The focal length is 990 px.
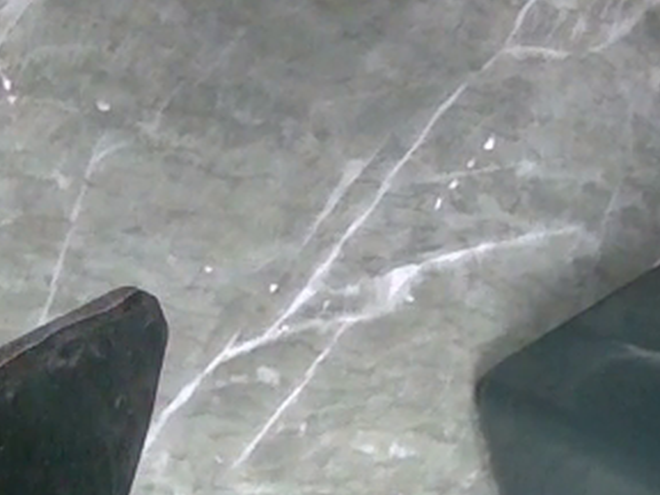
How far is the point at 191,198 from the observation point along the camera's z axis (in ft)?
1.037

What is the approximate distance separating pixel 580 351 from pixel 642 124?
107 millimetres

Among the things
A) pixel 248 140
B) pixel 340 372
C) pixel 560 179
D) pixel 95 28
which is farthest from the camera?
pixel 560 179

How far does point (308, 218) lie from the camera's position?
333 mm

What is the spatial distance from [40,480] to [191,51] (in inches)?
8.32

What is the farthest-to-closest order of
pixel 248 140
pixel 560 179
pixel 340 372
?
pixel 560 179
pixel 340 372
pixel 248 140

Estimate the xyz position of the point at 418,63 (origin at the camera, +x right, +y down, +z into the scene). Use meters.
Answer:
(0.032, -0.064, 0.342)

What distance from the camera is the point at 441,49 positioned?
0.345 metres

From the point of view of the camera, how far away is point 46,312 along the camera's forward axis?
30.3 cm

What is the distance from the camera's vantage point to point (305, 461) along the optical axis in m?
0.346

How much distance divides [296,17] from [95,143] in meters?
0.075

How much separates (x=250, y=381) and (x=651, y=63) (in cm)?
20.4

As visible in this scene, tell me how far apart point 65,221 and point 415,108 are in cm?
12.2

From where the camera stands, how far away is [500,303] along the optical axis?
1.219 ft

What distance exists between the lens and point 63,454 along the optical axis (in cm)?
12.2

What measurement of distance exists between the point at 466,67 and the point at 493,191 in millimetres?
47

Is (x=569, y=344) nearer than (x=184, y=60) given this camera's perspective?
No

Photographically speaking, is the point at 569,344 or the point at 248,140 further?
the point at 569,344

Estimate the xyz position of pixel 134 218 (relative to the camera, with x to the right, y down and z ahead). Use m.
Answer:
(-0.057, -0.009, 0.309)

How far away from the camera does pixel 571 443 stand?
0.311 m

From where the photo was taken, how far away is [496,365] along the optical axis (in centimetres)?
37.2

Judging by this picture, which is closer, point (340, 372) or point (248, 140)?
point (248, 140)

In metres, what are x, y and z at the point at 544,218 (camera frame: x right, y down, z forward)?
(0.083, -0.011, 0.375)
